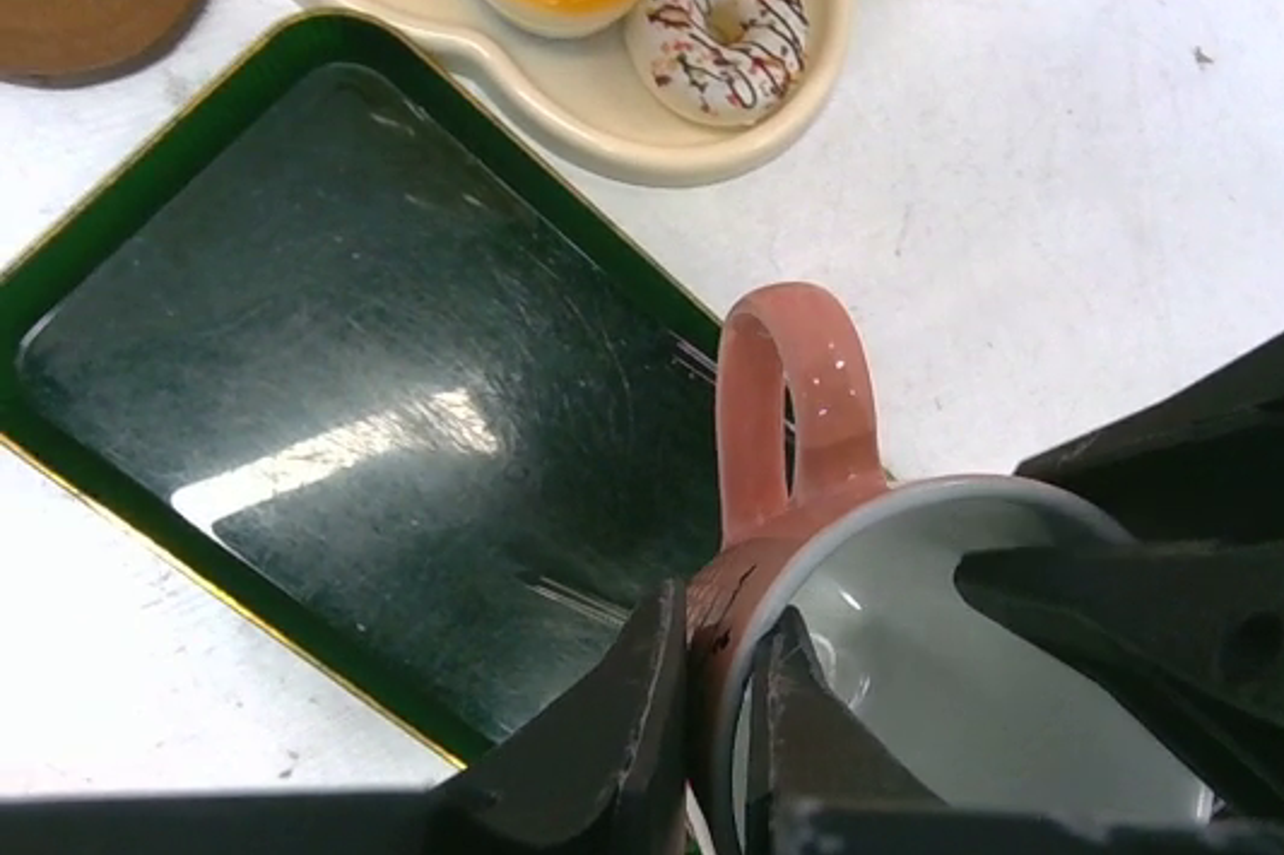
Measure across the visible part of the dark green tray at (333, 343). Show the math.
True span ≈ 18.2 cm
Opposite edges: (207, 581), (566, 184)
Apparent span = sqrt((566 - 207)^2 + (581 - 184)^2) = 535 px
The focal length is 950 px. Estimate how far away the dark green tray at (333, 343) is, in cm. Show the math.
Distance from the camera = focal length * true span / apparent span = 950 * 18.2 / 535 = 32.3 cm
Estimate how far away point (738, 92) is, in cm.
35.5
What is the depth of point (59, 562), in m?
0.310
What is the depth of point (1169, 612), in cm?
11.5
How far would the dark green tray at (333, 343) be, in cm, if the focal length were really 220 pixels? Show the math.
Distance from the camera = focal length * true span / apparent span = 220 * 18.2 / 535 = 7.5 cm
